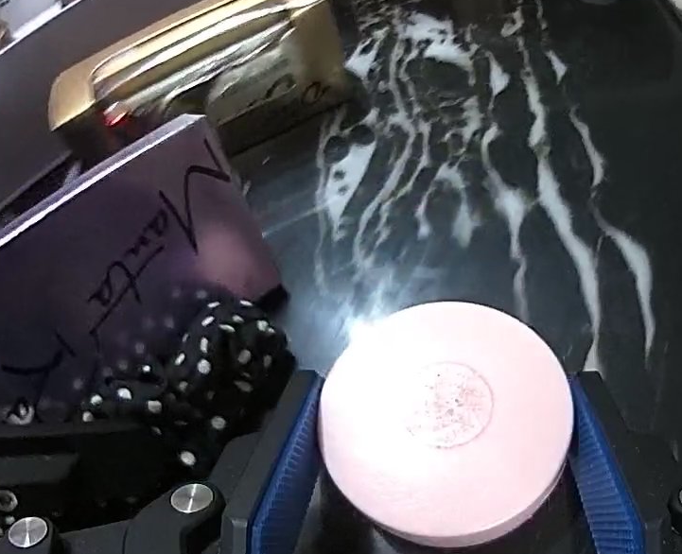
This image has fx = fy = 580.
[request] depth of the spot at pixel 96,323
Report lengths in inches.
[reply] Estimated at 5.0 inches.
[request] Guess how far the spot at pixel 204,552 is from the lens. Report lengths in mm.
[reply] I'd estimate 78 millimetres.
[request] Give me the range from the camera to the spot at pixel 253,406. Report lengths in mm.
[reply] I'd estimate 142 millimetres.
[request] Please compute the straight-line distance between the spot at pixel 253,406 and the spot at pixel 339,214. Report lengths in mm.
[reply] About 65 millimetres.
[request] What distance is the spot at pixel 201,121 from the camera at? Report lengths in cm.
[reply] I'd estimate 13.3 centimetres.
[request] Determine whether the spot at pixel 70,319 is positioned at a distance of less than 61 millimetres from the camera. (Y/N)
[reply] N
